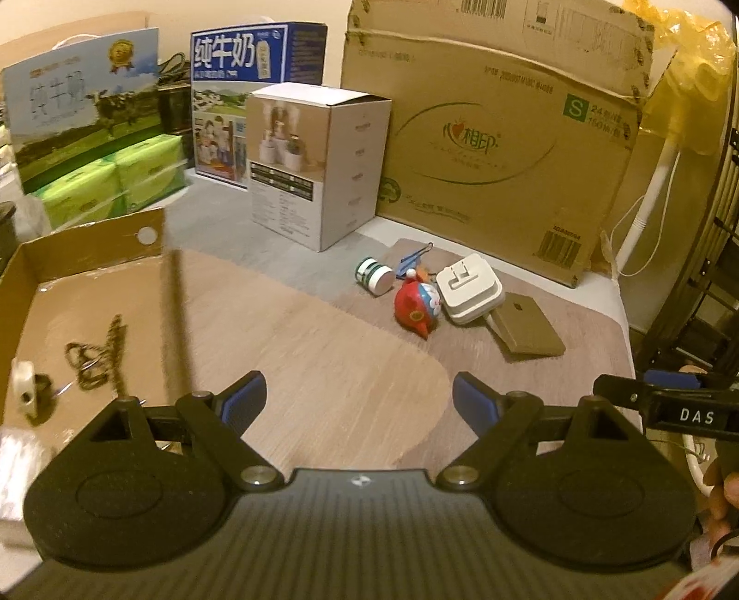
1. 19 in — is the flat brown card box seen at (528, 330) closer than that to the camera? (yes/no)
yes
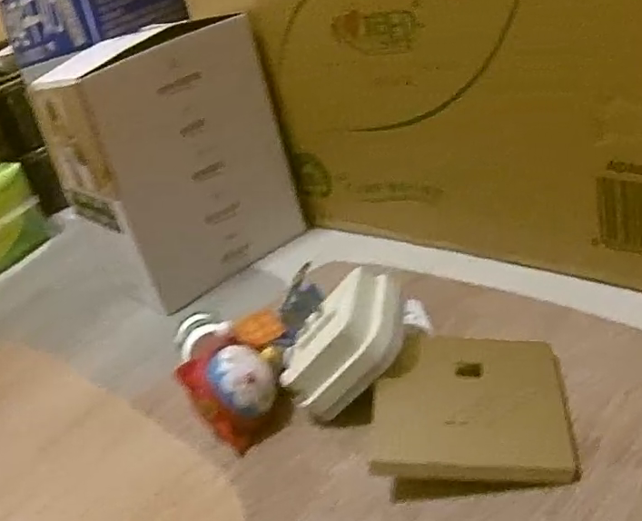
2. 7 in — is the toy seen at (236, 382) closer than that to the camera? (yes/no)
no
